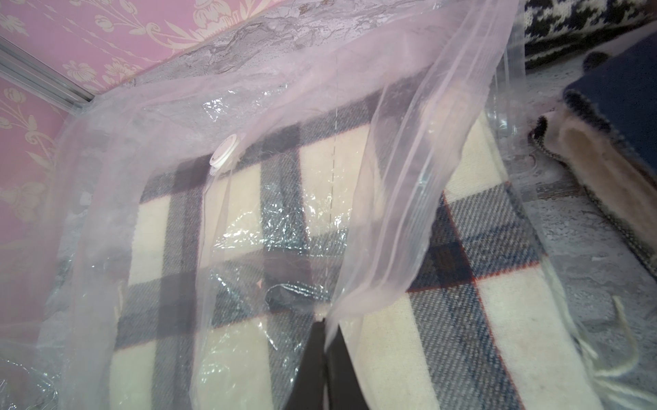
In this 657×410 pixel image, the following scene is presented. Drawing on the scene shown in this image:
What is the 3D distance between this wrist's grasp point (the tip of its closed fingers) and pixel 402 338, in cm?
9.1

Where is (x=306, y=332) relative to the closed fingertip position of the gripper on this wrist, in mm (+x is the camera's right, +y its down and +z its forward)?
(-17, 52, 96)

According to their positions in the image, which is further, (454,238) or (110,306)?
(110,306)

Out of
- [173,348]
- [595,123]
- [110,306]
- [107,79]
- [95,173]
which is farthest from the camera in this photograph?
[107,79]

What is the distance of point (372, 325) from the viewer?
17.1 cm

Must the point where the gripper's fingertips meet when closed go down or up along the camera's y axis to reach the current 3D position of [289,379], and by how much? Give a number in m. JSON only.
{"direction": "down", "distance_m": 0.086}

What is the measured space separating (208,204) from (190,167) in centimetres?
6.8

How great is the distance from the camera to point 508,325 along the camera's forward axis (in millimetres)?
148

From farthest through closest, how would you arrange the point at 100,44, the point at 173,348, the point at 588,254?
1. the point at 100,44
2. the point at 173,348
3. the point at 588,254

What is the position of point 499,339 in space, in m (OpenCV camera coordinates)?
(0.109, 0.082, 0.145)

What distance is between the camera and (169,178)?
12.08 inches

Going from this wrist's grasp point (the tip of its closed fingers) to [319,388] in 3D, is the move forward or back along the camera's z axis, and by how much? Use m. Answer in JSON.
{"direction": "back", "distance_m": 0.032}

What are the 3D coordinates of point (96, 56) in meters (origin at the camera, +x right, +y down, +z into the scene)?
(-0.408, -0.242, 0.407)

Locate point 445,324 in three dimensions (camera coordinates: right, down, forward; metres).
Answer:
(0.079, 0.077, 0.152)

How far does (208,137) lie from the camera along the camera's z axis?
310 mm

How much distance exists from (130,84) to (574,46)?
1.993 ft

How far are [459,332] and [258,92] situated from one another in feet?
1.06

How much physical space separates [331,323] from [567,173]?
22.0 cm

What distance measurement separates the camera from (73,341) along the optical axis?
27.2cm

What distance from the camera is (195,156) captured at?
0.30 m

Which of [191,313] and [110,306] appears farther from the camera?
[110,306]

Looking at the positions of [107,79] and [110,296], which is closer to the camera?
[110,296]

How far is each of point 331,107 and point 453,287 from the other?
0.664 feet

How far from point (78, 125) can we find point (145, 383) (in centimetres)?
45.2

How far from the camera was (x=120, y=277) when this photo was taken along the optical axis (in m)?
0.28

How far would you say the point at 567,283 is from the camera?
0.527ft

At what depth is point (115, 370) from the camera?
24.4 centimetres
